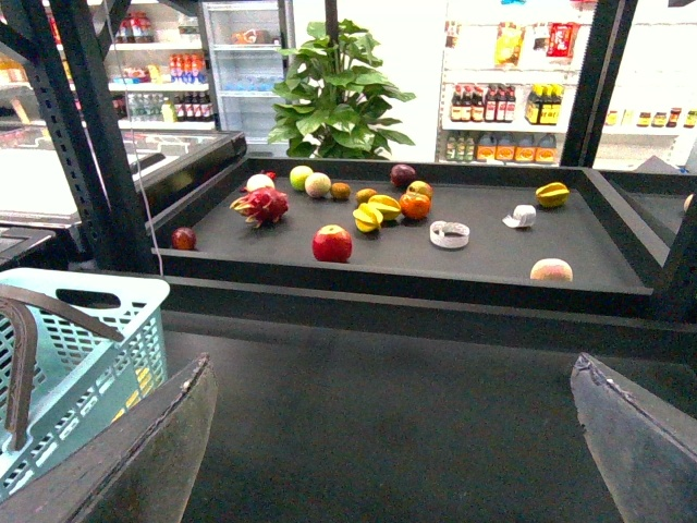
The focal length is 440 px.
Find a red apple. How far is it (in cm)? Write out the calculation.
Pixel: (332, 244)
Opposite edges: (313, 243), (351, 243)
Apparent size = 351 - 313 = 38 px
Physical size ~ 8.7 cm
Distance from the camera = focal length * physical size / apparent size = 440 * 8.7 / 38 = 100.7 cm
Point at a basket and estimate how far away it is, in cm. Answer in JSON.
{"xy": [90, 378], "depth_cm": 45.3}
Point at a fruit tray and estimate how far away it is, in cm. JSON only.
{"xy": [613, 251], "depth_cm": 103.6}
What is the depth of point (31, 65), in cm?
70.3
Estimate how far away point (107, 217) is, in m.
0.861
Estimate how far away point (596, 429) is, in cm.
9.0
